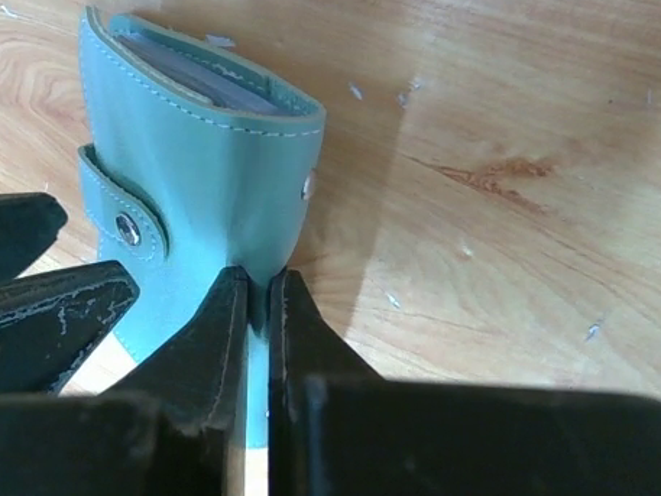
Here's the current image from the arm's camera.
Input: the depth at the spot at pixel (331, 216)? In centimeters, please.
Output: around 16cm
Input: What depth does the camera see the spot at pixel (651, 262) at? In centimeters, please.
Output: around 13cm
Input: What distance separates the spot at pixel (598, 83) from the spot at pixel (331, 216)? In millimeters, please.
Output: around 67mm
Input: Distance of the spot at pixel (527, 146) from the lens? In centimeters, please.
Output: around 13cm
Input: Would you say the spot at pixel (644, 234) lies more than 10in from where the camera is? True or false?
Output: false
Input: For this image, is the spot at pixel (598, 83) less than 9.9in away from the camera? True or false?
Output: true
